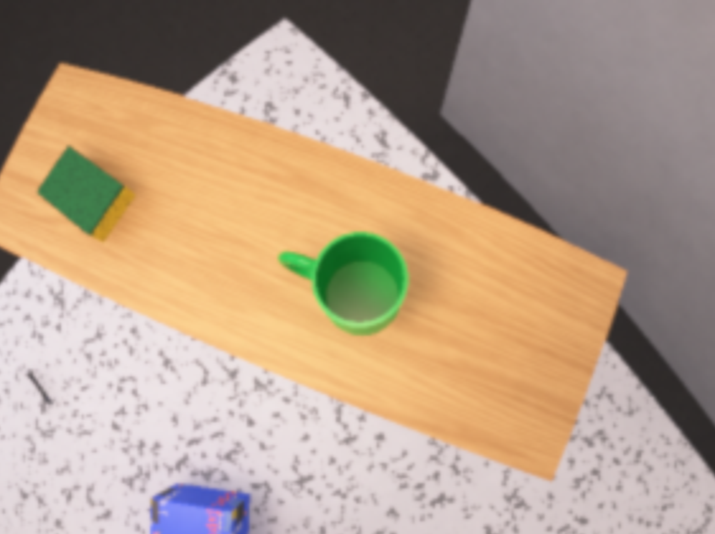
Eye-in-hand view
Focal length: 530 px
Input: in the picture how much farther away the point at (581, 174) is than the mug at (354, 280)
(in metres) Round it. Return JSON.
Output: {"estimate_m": 0.47}
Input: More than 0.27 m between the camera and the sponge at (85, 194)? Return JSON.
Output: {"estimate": true}
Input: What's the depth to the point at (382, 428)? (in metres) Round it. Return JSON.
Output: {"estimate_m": 0.45}
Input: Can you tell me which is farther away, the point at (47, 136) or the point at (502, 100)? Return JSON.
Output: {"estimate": "point at (502, 100)"}
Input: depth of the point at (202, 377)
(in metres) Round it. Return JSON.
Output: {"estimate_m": 0.47}
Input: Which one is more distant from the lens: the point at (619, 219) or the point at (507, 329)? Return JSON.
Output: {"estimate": "point at (619, 219)"}
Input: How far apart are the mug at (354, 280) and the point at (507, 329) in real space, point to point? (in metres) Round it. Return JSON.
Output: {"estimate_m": 0.14}
